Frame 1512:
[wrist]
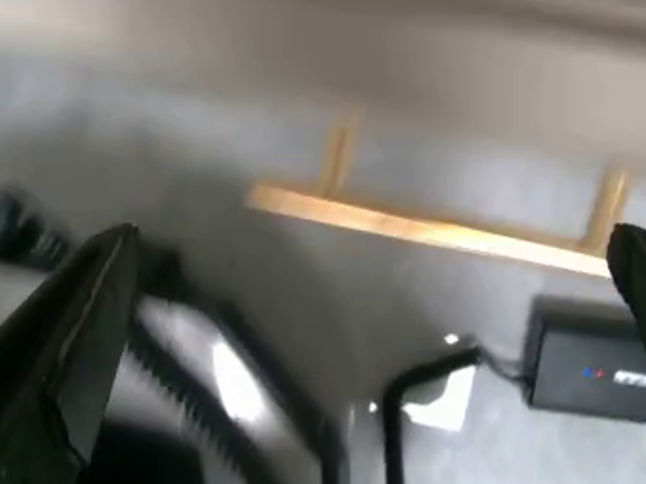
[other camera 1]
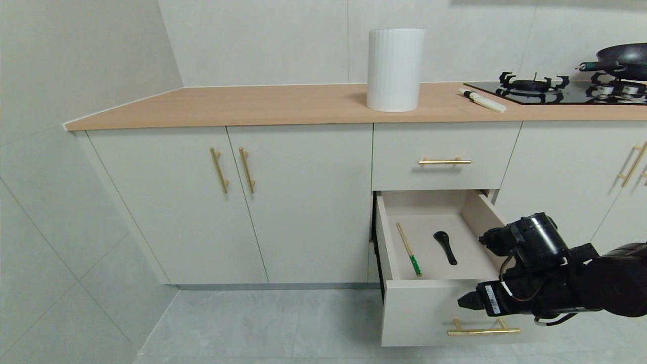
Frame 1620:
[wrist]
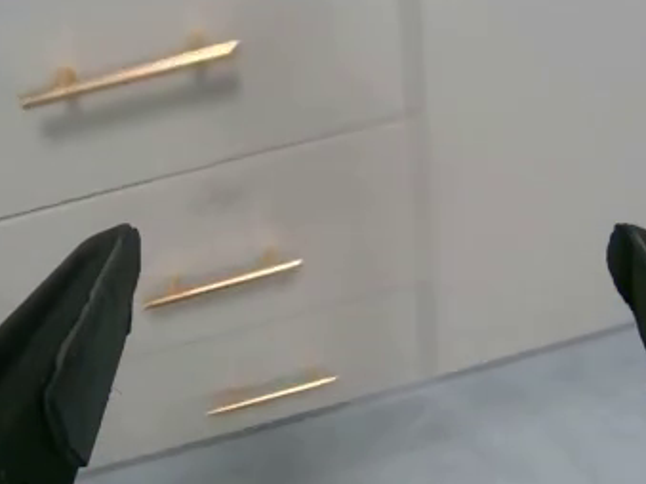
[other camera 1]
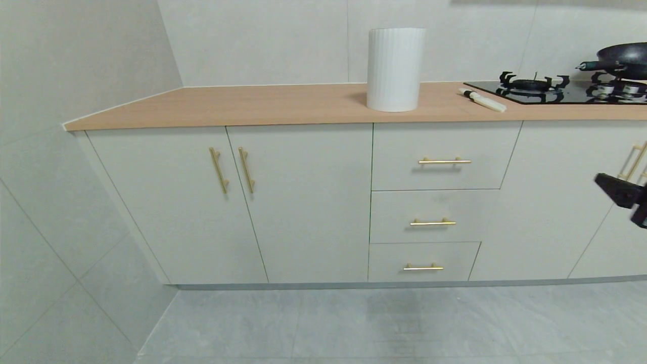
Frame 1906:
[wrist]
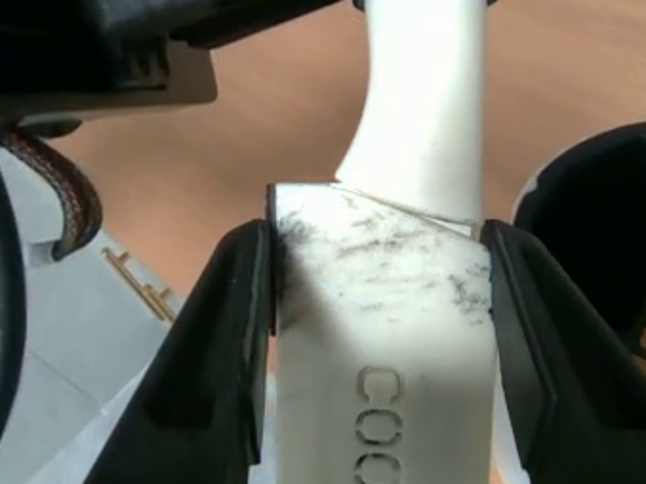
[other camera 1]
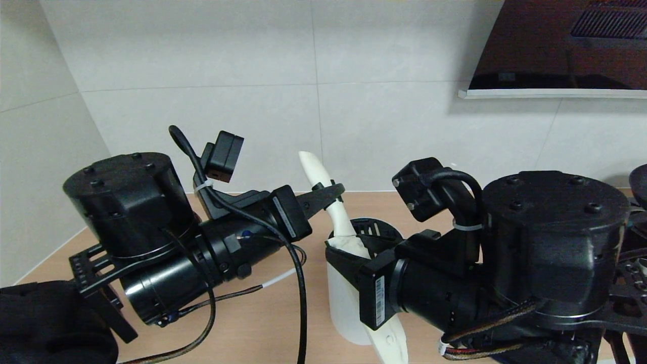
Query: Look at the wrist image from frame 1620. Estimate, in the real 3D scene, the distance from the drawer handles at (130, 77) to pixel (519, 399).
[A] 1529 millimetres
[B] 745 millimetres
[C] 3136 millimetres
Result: [B] 745 millimetres
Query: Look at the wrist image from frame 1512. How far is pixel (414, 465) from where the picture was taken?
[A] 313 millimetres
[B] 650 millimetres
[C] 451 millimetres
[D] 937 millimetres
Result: [B] 650 millimetres
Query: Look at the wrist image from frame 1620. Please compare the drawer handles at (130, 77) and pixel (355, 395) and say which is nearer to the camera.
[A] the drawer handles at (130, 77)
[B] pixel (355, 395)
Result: [A] the drawer handles at (130, 77)
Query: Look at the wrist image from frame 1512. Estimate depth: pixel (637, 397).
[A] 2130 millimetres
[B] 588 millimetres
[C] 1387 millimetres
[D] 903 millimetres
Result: [B] 588 millimetres
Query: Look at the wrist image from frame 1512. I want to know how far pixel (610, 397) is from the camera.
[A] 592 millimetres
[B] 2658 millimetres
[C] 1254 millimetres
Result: [A] 592 millimetres
